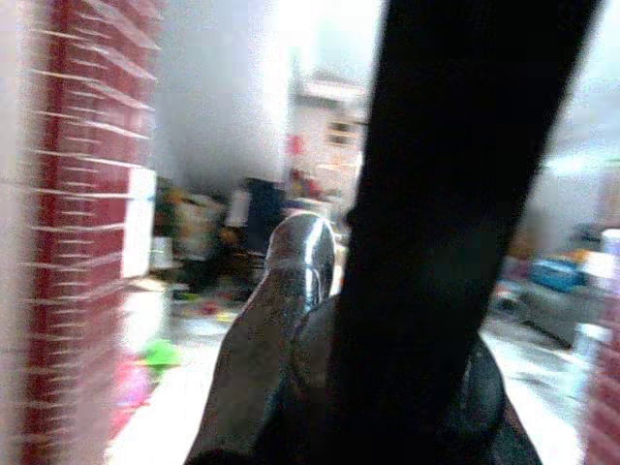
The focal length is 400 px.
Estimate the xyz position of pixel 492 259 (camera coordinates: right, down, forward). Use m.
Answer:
(0.023, 0.004, 0.050)

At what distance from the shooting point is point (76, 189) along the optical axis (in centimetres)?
49.6

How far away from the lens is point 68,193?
495 mm

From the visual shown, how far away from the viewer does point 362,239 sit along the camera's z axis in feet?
0.173

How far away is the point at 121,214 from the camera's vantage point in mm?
613

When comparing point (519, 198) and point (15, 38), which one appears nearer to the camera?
point (519, 198)

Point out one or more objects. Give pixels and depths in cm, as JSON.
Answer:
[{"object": "black pole", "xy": [456, 145], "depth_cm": 4.7}]

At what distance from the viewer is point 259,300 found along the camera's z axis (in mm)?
76

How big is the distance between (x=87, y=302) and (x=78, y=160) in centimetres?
19.9

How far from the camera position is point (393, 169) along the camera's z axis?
0.049 meters

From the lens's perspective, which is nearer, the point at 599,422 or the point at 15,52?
the point at 15,52

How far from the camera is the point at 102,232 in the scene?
1.848ft

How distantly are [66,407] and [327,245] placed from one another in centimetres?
60.7

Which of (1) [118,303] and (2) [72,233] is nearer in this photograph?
(2) [72,233]

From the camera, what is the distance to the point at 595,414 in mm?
682

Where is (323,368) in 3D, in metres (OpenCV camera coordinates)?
(0.002, 0.021, 0.061)

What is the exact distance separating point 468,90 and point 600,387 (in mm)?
846

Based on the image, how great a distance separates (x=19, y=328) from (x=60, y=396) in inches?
4.19
